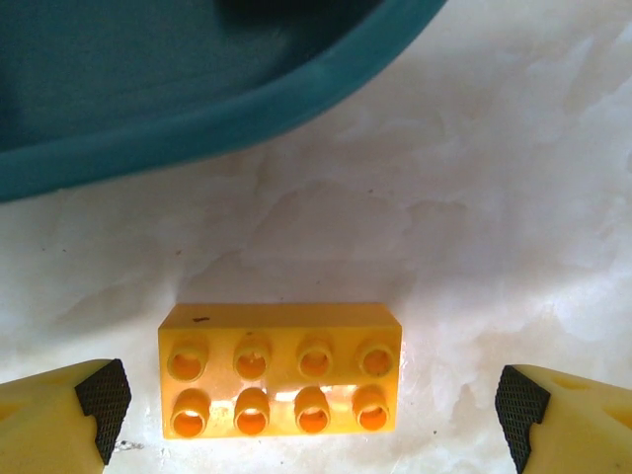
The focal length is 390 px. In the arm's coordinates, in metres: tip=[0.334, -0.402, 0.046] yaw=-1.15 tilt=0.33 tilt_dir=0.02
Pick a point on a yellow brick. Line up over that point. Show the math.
Yellow brick: pixel (278, 370)
Going straight down, the gripper lands at: (309, 369)
Error right in the image ≈ -0.007 m
Error up in the image ≈ -0.001 m
Image right, in the arm's axes = (cos(yaw), sin(yaw)) = (cos(-1.15), sin(-1.15)) = (0.408, -0.913)
Image up, in the arm's axes = (-sin(yaw), cos(yaw)) = (0.913, 0.408)
Move = error right × image right + error up × image up = -0.007 × (0.408, -0.913) + (-0.001) × (0.913, 0.408) = (-0.004, 0.006) m
New position = tip + move = (0.334, -0.402) + (-0.004, 0.006) = (0.330, -0.396) m
Distance to move = √((-0.004)² + 0.006²) = 0.007 m
Already lined up (within 0.02 m)? 0.007 < 0.02, so yes
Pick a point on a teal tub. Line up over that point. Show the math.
Teal tub: pixel (149, 99)
Going straight down, the gripper lands at: (309, 369)
Error right in the image ≈ -0.041 m
Error up in the image ≈ 0.069 m
Image right, in the arm's axes = (cos(yaw), sin(yaw)) = (cos(-1.15), sin(-1.15)) = (0.408, -0.913)
Image up, in the arm's axes = (-sin(yaw), cos(yaw)) = (0.913, 0.408)
Move = error right × image right + error up × image up = -0.041 × (0.408, -0.913) + 0.069 × (0.913, 0.408) = (0.046, 0.066) m
New position = tip + move = (0.334, -0.402) + (0.046, 0.066) = (0.380, -0.336) m
Distance to move = √(0.046² + 0.066²) = 0.080 m
Already lined up (within 0.02 m)? 0.080 ≥ 0.02, so no
